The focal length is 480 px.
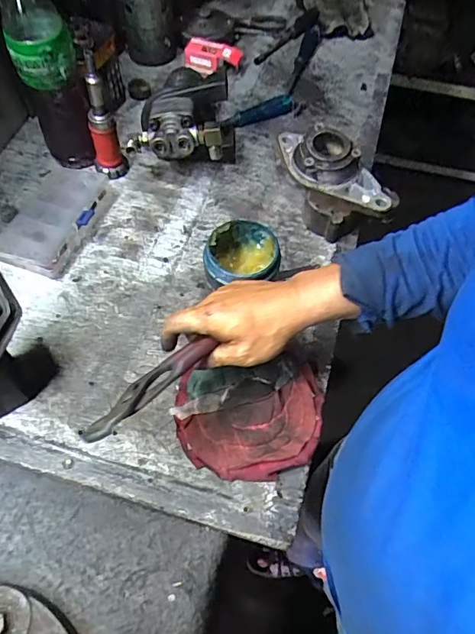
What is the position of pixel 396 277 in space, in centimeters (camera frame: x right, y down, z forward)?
(14.8, -3.7, 44.4)

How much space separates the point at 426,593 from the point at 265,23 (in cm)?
102.1

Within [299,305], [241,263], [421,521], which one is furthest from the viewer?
[241,263]

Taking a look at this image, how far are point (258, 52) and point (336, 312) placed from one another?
68.6 cm

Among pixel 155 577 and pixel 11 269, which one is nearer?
pixel 155 577

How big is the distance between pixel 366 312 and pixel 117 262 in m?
0.36

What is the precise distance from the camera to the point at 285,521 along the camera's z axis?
50.9 cm

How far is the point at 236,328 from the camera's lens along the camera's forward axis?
0.45 meters

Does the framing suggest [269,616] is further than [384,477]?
Yes

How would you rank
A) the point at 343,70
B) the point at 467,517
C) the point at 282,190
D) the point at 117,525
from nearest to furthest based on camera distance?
the point at 467,517
the point at 117,525
the point at 282,190
the point at 343,70

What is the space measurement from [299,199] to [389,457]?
0.49m

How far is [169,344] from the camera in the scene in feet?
1.63

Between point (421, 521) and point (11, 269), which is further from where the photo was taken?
point (11, 269)

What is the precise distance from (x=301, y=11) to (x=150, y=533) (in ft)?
3.36

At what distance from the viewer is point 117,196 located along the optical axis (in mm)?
725

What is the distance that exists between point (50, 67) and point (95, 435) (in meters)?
0.48

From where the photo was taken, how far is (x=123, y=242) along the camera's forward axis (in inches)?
26.99

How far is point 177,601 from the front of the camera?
1.586 feet

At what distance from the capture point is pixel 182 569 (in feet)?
1.64

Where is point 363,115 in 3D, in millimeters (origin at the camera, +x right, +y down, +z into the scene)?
(221, -353, 836)

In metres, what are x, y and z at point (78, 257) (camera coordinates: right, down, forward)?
(-0.223, -0.083, 0.667)

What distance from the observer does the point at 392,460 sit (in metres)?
0.32

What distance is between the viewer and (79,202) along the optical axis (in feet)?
2.25
